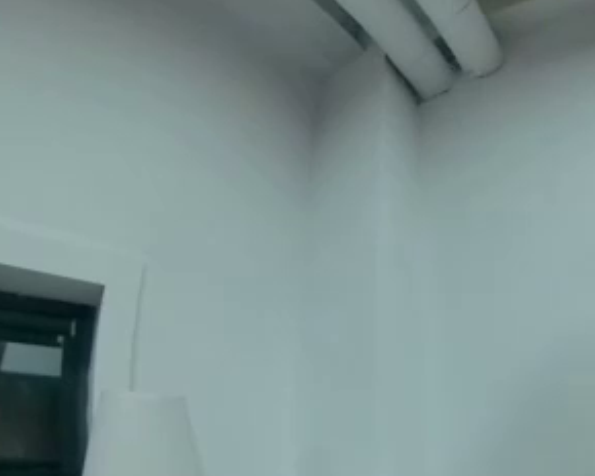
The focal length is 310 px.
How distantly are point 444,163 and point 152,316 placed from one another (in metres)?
0.99

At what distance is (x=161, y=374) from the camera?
0.76 meters

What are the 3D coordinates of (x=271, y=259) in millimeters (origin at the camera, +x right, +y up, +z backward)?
(-83, -68, -1051)

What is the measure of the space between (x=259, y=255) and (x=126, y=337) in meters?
0.46

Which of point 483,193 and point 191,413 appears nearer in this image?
point 191,413

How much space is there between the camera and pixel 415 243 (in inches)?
36.97

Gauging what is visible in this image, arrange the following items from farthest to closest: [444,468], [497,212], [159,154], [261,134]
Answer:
[261,134]
[159,154]
[497,212]
[444,468]

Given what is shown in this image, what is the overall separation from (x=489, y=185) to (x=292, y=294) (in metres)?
0.72

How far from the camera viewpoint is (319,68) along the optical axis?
142.5 centimetres

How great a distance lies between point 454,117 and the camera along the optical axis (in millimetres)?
1052

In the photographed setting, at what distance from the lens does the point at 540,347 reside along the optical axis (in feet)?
1.83

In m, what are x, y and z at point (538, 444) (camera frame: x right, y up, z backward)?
(0.553, -0.466, -0.462)

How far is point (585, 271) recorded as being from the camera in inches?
21.29

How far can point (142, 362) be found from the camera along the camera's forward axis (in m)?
0.75

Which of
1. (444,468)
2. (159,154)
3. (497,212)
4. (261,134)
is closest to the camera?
(444,468)

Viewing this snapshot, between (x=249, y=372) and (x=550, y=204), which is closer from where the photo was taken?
(x=550, y=204)

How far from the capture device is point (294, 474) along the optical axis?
80.8 cm

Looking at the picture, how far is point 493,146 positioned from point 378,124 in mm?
380

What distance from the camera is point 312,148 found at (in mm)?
1305

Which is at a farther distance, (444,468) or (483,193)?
(483,193)

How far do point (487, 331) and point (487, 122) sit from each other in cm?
71.1

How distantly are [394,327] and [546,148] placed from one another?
0.70 meters

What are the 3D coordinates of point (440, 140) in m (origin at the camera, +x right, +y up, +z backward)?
(0.478, 0.374, -1.062)
